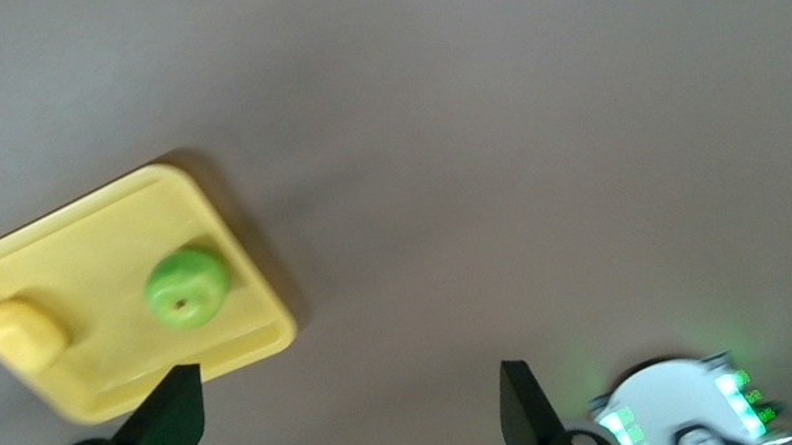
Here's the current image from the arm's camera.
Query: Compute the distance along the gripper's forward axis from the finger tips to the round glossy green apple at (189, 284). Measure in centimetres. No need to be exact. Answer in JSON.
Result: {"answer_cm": 34}
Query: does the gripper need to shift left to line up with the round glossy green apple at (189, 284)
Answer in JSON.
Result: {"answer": true}
